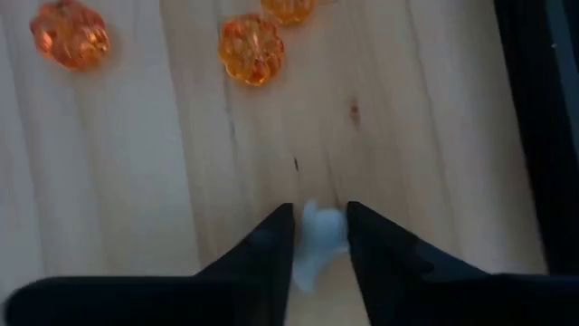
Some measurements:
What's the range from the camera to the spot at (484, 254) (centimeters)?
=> Its depth is about 10 centimeters.
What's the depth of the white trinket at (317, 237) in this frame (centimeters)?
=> Looks like 10 centimeters.
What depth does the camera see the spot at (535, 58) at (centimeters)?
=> Somewhere near 10 centimeters.
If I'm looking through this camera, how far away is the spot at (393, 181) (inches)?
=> Roughly 4 inches from the viewpoint.
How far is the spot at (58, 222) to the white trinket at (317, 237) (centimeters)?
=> Approximately 9 centimeters.
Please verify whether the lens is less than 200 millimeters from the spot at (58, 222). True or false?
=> True
